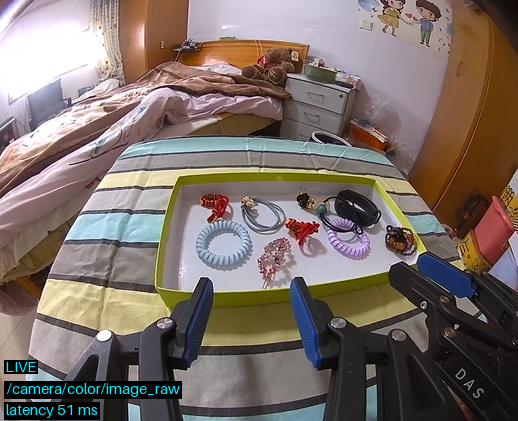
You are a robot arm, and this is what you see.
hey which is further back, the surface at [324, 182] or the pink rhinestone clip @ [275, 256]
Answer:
the surface at [324, 182]
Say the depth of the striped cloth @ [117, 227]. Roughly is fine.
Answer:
21 cm
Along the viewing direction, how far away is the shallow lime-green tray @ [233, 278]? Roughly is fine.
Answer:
18 cm
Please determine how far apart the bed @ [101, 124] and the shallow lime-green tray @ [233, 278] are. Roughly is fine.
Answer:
86 cm
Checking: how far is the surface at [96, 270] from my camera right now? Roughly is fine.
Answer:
16 cm
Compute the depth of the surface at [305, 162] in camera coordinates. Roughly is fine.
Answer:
36 cm
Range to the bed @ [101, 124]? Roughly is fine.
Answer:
62 cm
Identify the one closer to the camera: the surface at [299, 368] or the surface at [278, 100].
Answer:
the surface at [299, 368]
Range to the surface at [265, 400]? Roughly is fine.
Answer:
11 cm
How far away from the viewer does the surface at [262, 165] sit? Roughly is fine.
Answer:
34 cm
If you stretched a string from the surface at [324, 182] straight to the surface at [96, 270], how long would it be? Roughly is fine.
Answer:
30 cm
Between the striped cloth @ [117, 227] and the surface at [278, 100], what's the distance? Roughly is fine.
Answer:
122 cm
